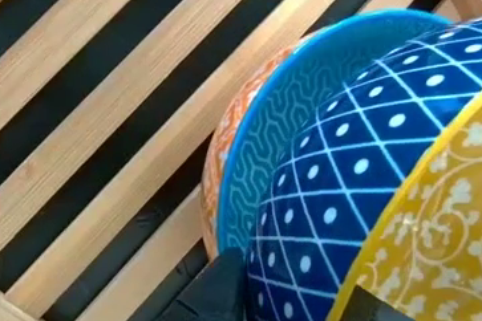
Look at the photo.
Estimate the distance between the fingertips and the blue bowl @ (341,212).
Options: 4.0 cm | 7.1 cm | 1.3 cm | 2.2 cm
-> 4.0 cm
